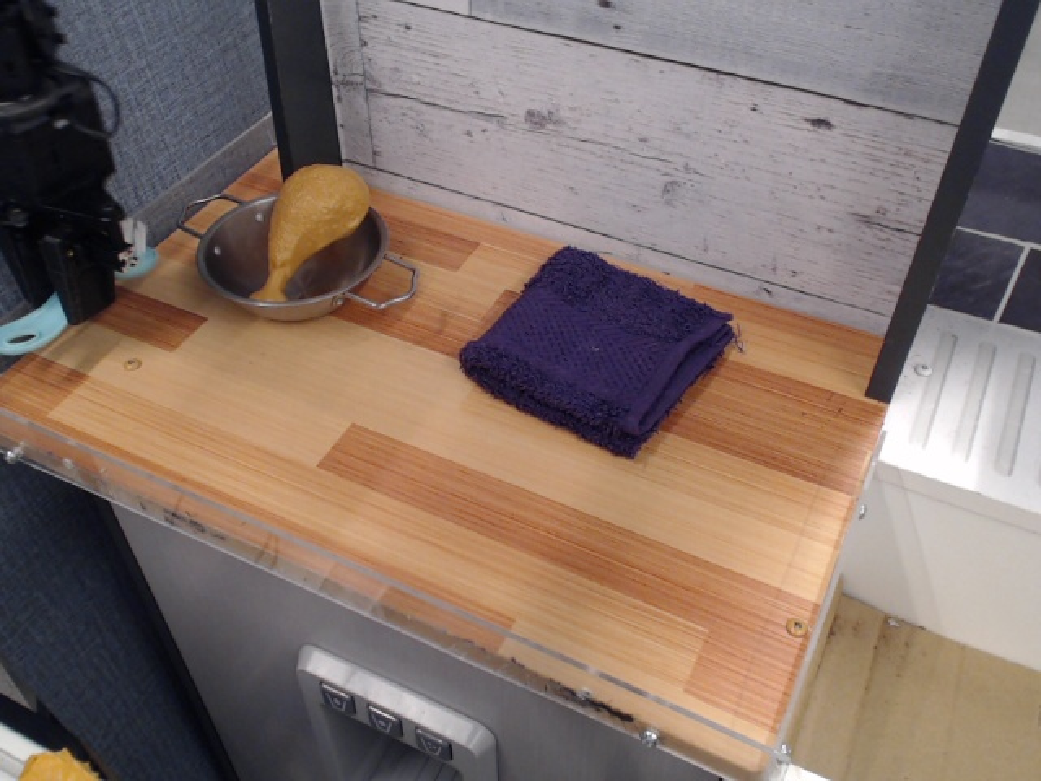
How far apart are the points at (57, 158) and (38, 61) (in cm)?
4.2
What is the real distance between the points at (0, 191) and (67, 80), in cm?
5.8
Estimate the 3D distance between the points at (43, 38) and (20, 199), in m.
0.072
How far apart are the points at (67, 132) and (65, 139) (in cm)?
0.3
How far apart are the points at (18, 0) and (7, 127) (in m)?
0.051
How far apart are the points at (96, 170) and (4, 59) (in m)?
0.067
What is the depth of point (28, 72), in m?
0.410
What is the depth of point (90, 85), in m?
0.443
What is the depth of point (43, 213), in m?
0.463
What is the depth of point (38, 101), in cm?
41.5
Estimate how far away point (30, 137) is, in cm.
42.4
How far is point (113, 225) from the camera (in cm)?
43.7
